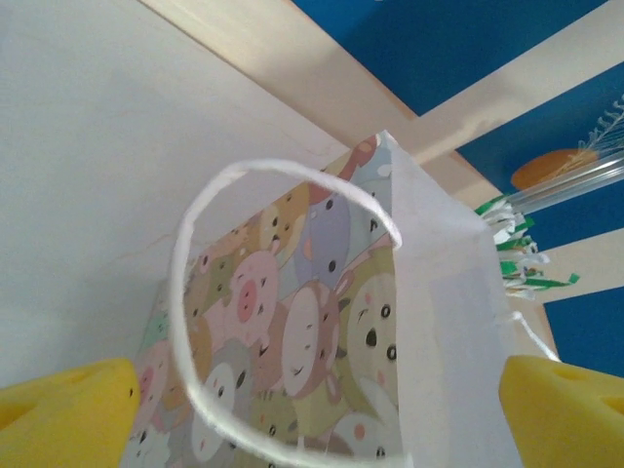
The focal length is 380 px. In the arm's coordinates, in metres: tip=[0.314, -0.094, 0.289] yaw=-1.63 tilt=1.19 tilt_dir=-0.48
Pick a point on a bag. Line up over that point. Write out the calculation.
Bag: pixel (322, 322)
Going straight down, the gripper lands at: (32, 437)
Gap right in the picture ≈ 0.049 m
Gap up in the picture ≈ 0.037 m
Picture right, in the arm's axes = (cos(yaw), sin(yaw)) = (cos(-1.63), sin(-1.63)) = (-0.059, -0.998)
Picture up, in the arm's axes = (-sin(yaw), cos(yaw)) = (0.998, -0.059)
Move = gap right * picture right + gap up * picture up = 0.049 * (-0.059, -0.998) + 0.037 * (0.998, -0.059) = (0.034, -0.051) m
Goal = tip + move = (0.314, -0.094) + (0.034, -0.051) = (0.348, -0.145) m
Distance to move = sqrt(0.034^2 + (-0.051)^2) = 0.061 m
Lined up to begin with (within 0.02 m)? 0.061 >= 0.02, so no
